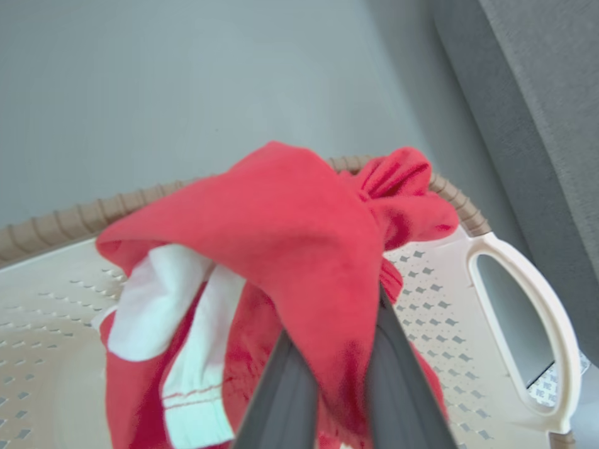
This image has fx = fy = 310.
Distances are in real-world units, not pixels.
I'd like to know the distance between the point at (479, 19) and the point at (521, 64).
About 6.6 cm.
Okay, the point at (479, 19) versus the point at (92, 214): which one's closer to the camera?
The point at (92, 214).
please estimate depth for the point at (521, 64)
About 25.6 cm.
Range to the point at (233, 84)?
About 32.7 cm.
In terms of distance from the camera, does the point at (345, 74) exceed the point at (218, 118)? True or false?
True.
